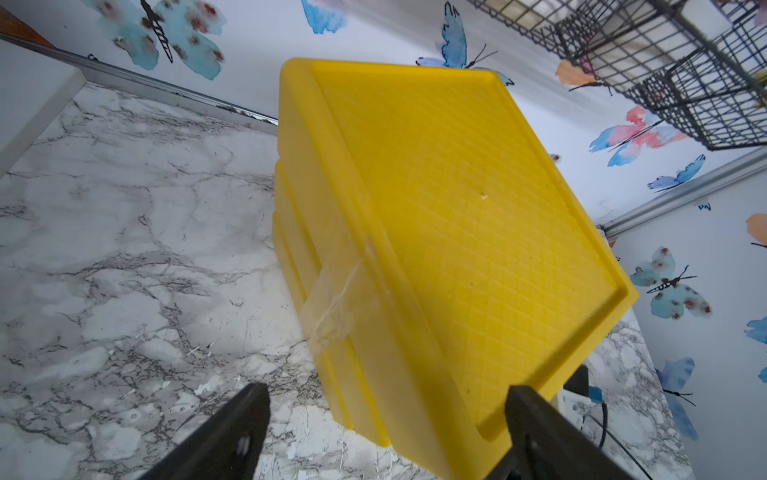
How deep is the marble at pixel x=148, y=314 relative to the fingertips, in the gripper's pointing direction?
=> 0.139 m or so.
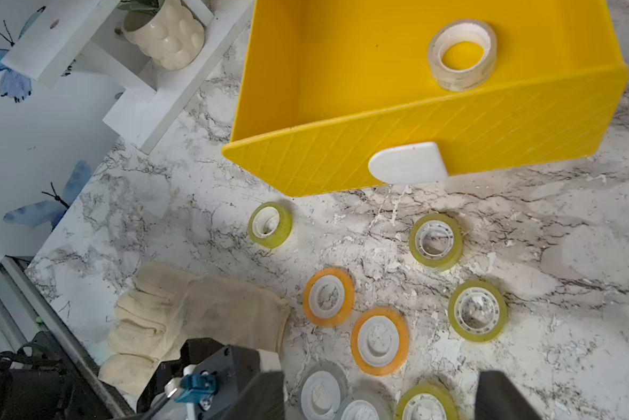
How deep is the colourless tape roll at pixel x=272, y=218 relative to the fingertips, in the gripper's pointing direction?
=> 0.307 m or so.
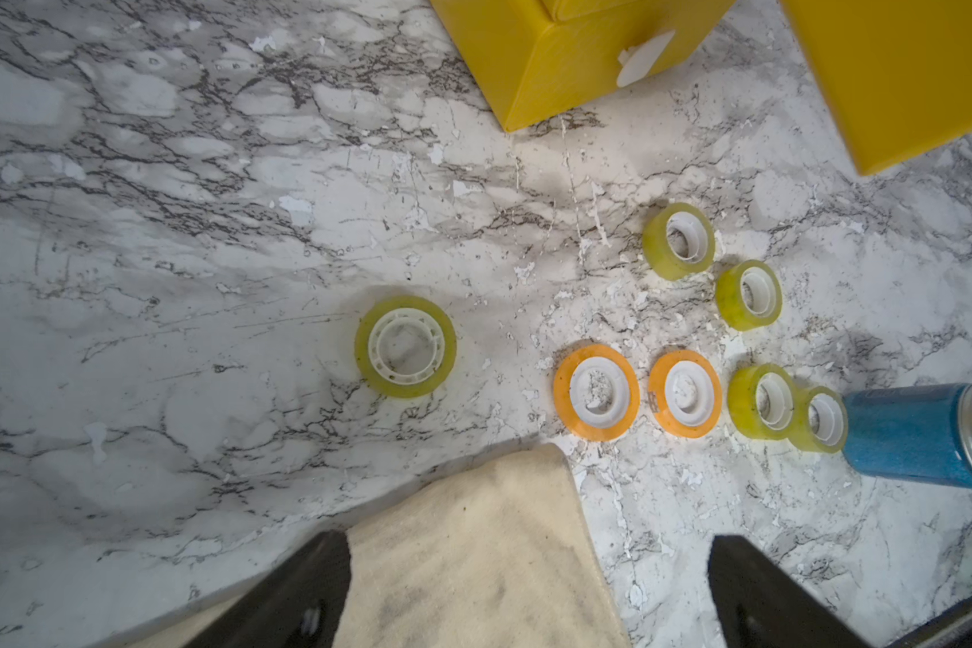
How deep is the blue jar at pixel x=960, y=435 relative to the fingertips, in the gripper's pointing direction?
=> 0.122 m or so.
